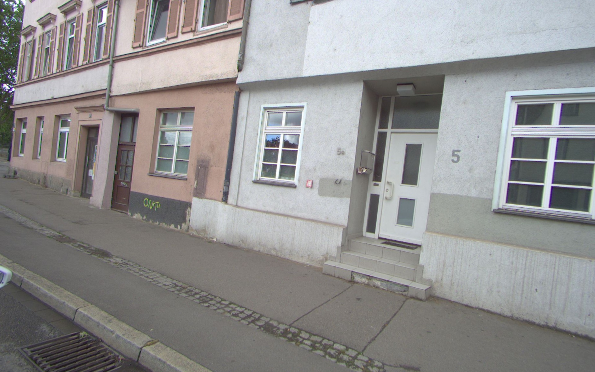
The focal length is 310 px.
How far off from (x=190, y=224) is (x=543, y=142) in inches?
282

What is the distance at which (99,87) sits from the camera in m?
10.4

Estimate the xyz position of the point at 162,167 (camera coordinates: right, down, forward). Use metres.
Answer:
(-3.89, -0.74, 8.76)

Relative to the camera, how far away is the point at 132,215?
9.02 m

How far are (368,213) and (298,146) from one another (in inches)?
80.5

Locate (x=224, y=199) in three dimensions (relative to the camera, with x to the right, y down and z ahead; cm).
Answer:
(-174, 12, 716)

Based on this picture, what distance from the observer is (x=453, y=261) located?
4.54 m

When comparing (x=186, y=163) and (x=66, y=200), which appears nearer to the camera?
(x=186, y=163)

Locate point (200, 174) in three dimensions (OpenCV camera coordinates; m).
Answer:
(-2.45, -0.48, 7.64)

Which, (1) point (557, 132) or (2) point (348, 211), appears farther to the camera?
(2) point (348, 211)

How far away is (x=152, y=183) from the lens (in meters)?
8.62

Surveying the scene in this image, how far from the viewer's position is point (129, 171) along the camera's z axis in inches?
382

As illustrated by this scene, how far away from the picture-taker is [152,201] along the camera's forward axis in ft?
28.0

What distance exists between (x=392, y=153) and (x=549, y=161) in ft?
8.39

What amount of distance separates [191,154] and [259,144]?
212 centimetres

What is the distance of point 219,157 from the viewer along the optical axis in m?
7.34

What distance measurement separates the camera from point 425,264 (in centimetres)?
474

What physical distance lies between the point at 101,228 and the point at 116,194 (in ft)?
9.96

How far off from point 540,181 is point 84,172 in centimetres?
1326

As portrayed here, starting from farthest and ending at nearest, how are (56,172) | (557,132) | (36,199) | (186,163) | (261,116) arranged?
(56,172) → (36,199) → (186,163) → (261,116) → (557,132)

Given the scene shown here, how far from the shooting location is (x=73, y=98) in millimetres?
11256

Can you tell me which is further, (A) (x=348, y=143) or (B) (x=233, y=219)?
(B) (x=233, y=219)

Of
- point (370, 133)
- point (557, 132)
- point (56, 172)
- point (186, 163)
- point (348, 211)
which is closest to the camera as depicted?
point (557, 132)
